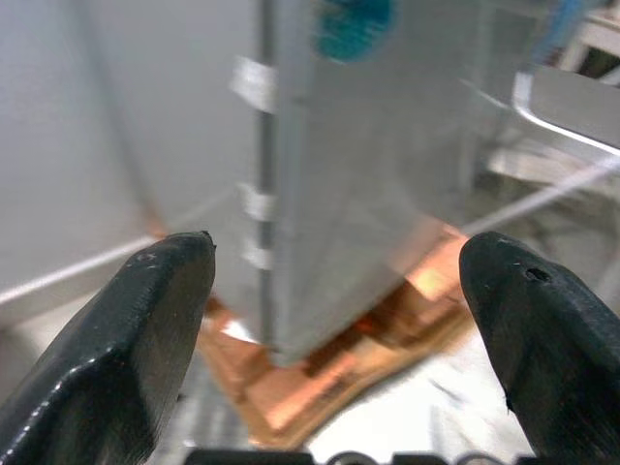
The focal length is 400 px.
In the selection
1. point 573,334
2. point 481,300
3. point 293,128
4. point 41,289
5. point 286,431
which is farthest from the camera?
point 41,289

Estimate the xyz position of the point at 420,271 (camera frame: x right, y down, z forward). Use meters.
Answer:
(0.213, 0.077, 0.773)

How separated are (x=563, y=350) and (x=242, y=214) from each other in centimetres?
39.3

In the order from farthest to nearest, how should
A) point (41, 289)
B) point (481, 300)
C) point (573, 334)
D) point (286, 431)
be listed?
point (41, 289) → point (286, 431) → point (481, 300) → point (573, 334)

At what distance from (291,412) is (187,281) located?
677mm

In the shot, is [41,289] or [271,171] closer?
[271,171]

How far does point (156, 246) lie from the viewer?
81 mm

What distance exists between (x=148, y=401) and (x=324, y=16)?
239 millimetres

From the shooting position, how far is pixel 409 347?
0.825m

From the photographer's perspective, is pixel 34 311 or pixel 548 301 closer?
pixel 548 301

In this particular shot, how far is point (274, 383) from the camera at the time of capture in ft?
2.345

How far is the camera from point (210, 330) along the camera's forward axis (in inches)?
28.63

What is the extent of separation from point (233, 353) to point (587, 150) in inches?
25.31

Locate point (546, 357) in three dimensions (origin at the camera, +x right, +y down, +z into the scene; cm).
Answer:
(4.1, 2.2, 6.8)

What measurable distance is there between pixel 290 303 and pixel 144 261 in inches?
15.74

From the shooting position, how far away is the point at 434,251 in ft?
2.649

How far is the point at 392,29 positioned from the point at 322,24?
68mm

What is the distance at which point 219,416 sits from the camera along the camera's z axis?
2.392ft

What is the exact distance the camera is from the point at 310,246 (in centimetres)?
40.5

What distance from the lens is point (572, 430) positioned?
0.063 metres

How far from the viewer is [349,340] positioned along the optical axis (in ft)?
2.589

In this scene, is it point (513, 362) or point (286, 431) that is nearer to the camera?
point (513, 362)

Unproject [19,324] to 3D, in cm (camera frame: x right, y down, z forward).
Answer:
(-61.4, 19.2, 81.6)
